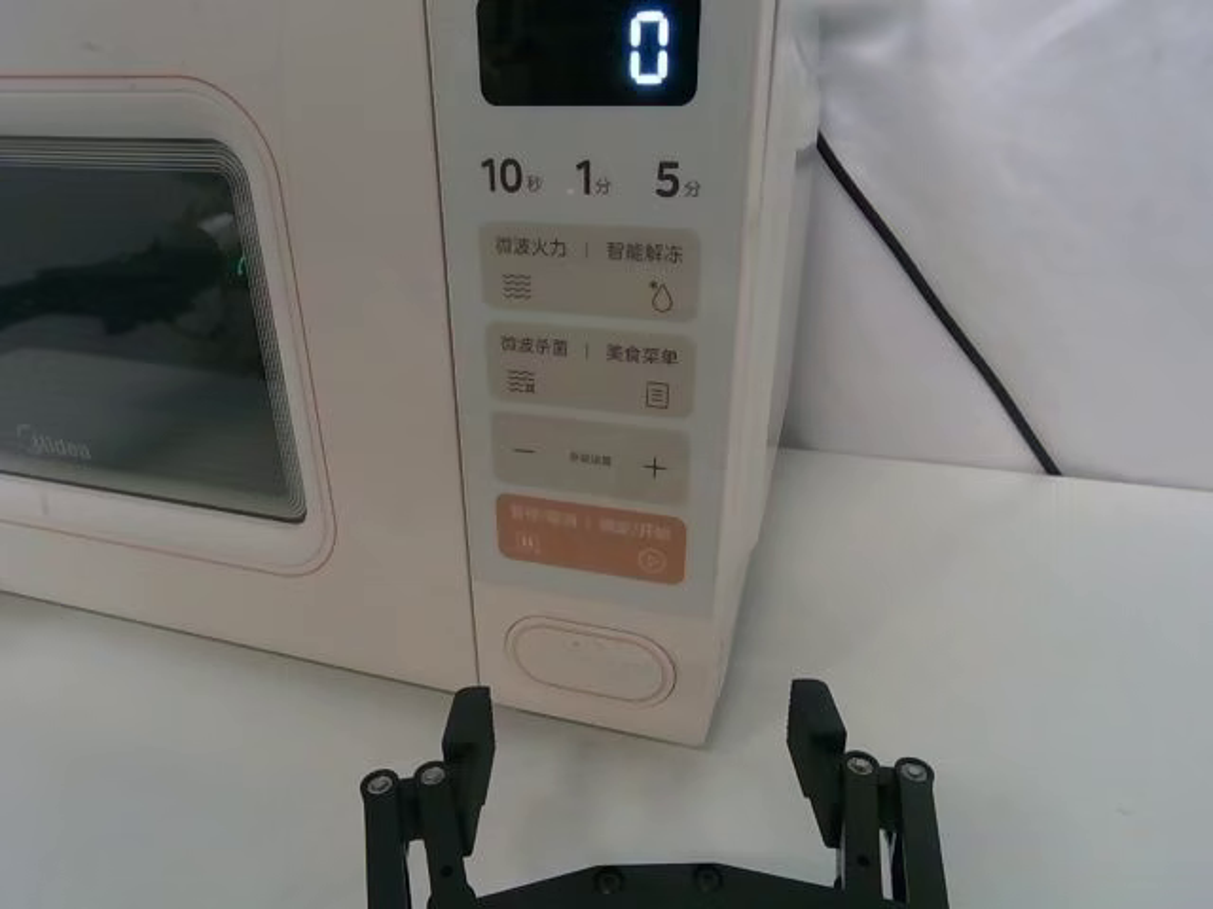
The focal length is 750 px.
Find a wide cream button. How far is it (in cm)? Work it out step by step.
Pixel: (592, 661)
Edges: (506, 643), (676, 677)
Apparent size = sqrt((676 - 506)^2 + (677 - 643)^2) = 173 px
Real size ≈ 5.8 cm
Depth = focal length * real size / apparent size = 750 * 5.8 / 173 = 25.1 cm
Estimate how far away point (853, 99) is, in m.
0.421
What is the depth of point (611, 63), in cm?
17.0
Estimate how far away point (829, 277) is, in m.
0.468
